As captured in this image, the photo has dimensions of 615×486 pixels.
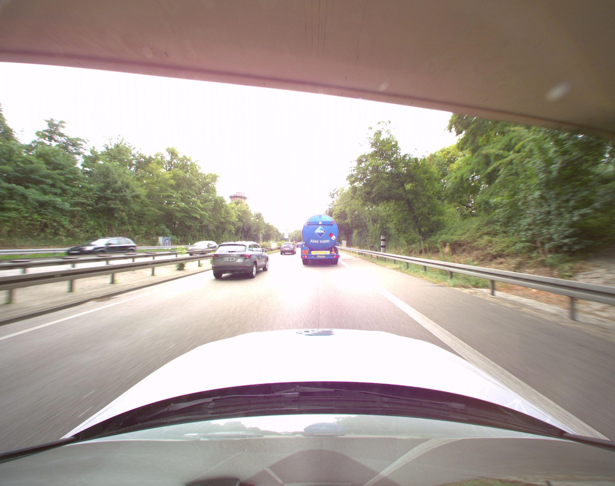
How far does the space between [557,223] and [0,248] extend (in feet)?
65.4

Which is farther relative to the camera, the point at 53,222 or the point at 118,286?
the point at 53,222

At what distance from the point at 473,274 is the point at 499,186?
6350 millimetres

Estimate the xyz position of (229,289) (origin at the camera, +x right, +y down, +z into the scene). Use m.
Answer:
(-2.80, 1.60, 7.79)

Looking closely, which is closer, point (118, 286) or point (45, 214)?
point (118, 286)

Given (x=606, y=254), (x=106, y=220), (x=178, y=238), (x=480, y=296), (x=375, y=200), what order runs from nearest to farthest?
(x=480, y=296)
(x=606, y=254)
(x=375, y=200)
(x=106, y=220)
(x=178, y=238)

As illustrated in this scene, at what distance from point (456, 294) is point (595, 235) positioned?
7.22m

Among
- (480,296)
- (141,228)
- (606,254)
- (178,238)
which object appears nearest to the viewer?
(480,296)

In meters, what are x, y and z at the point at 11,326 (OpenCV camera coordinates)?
(-5.72, 1.60, 4.39)

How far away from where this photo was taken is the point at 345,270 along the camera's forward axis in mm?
12625

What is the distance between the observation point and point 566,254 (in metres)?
8.46

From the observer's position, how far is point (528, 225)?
9.84m

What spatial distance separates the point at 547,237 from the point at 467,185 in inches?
332

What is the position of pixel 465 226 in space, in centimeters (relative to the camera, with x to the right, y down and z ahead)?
(994, -95, 1486)

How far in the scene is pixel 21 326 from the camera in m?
4.35

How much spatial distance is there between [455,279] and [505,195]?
18.2ft

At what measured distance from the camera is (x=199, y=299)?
6332mm

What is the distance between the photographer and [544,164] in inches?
346

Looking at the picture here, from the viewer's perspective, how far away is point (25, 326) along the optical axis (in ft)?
14.4

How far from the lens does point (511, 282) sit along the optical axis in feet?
19.0

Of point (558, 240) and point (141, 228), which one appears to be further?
point (141, 228)

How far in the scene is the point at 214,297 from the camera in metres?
6.54

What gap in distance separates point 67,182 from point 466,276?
34.8m
